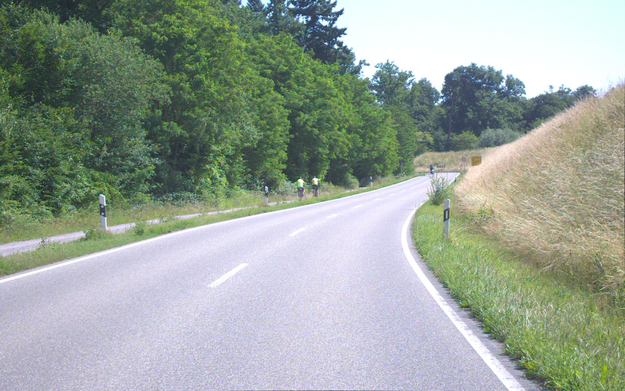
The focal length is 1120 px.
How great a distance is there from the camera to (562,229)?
19.4m

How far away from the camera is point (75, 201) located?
44.0m

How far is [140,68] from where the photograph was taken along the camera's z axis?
160ft

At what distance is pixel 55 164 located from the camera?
145 feet

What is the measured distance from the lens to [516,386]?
8.29m

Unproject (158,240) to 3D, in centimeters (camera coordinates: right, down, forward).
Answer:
(-339, 109, 2488)

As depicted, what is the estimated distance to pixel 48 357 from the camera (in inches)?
361

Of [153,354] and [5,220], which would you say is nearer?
[153,354]

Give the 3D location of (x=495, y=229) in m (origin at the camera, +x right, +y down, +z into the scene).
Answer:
(4.64, 0.94, 27.91)

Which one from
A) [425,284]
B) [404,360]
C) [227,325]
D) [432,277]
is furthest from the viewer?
[432,277]

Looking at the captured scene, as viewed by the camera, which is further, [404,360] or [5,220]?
[5,220]

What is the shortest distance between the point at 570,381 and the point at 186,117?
5124 cm

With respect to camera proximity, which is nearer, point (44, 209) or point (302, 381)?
point (302, 381)

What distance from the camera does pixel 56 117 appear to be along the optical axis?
45.5 meters

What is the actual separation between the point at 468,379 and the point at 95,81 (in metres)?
41.1

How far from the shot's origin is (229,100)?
189ft

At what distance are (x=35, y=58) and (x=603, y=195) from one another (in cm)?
3175

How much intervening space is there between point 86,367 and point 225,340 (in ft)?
5.85

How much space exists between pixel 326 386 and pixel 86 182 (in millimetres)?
37666

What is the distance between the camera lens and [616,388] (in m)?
7.46

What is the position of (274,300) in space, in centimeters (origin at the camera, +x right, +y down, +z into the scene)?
(-44, 132, 1363)

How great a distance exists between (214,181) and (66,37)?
1587 cm

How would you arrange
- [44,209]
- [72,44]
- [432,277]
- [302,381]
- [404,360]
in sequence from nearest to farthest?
[302,381] → [404,360] → [432,277] → [44,209] → [72,44]
